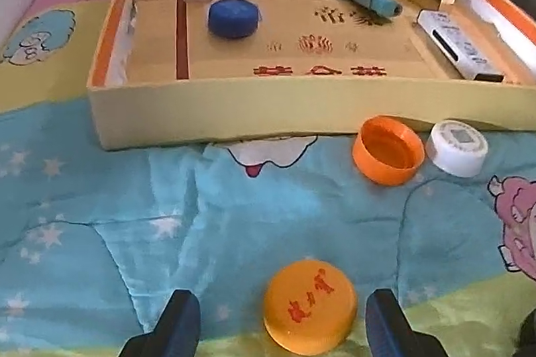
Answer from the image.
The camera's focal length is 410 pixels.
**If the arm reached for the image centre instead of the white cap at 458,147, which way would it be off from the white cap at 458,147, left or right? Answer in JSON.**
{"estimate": "left"}

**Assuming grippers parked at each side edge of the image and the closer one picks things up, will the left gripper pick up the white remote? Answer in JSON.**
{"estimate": "no"}

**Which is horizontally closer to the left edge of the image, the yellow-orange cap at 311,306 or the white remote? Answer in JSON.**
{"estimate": "the yellow-orange cap"}

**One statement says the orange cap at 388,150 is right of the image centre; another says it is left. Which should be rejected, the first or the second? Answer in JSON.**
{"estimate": "the second"}

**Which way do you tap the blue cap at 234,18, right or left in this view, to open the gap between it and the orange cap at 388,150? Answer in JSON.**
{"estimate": "left"}

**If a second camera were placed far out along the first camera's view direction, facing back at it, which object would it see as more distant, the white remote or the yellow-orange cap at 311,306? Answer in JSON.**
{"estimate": "the yellow-orange cap"}

